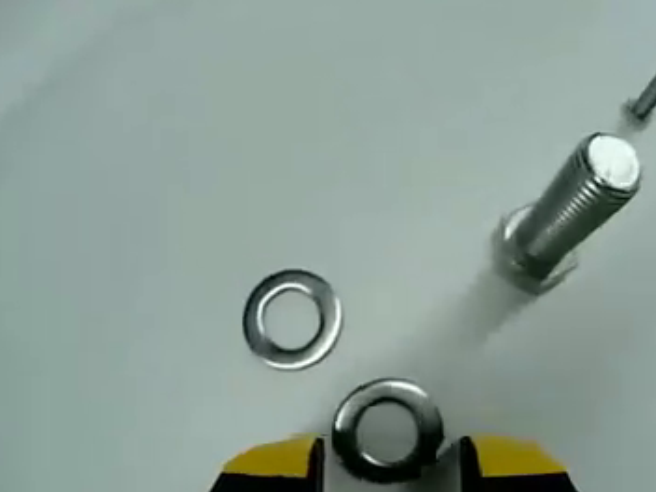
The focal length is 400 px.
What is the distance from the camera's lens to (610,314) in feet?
0.420

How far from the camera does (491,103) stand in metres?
0.170

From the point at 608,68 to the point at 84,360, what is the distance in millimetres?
319

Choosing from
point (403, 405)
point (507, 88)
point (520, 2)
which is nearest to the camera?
point (403, 405)

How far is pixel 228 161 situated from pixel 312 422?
0.386 feet

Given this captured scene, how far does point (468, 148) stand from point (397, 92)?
0.045 m

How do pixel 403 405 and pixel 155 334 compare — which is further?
pixel 155 334

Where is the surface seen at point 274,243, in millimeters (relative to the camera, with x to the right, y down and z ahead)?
(-21, -1, 158)

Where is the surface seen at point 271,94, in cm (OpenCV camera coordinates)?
(-3.0, -7.6, 18.7)

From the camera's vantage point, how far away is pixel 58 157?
0.199 meters

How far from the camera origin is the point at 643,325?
0.123 m

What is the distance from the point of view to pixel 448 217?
15.2cm

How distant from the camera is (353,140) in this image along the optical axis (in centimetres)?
17.0

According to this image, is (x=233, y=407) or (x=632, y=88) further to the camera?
(x=632, y=88)

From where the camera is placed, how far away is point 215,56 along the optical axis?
205 millimetres

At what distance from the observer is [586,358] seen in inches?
4.87

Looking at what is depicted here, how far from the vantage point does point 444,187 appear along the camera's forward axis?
157 millimetres

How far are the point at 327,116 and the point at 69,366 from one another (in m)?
0.170

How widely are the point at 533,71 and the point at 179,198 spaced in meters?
0.190

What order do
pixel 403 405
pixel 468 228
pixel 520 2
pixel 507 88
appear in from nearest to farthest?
pixel 403 405, pixel 468 228, pixel 507 88, pixel 520 2

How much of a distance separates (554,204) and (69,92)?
0.297 m

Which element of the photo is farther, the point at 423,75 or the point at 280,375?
the point at 423,75

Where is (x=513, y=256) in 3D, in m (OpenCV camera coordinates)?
(0.067, 0.003, 0.132)
